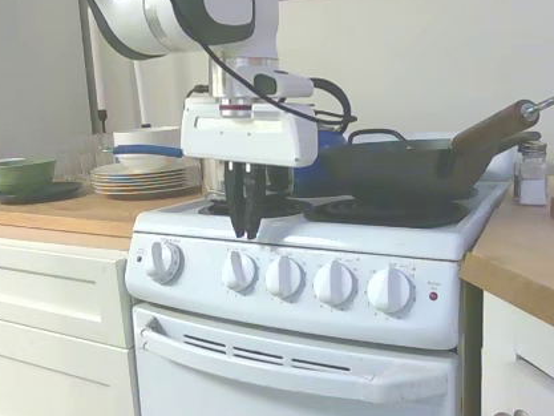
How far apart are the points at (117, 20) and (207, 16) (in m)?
0.120
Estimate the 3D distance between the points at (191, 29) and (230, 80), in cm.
9.1
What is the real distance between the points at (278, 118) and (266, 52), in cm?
8.1
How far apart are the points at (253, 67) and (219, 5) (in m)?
0.089
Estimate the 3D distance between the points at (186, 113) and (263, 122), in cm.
12.9
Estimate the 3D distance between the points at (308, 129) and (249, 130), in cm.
7.8
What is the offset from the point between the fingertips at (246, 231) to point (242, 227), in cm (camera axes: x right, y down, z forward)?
-0.4, -0.6, -1.2
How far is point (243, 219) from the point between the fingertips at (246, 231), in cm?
2.2
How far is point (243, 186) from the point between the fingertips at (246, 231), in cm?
6.2
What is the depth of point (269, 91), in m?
0.594
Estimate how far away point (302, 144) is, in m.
0.594
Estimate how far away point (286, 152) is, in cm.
60.6
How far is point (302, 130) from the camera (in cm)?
59.4
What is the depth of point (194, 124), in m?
0.690
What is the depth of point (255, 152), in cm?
63.3
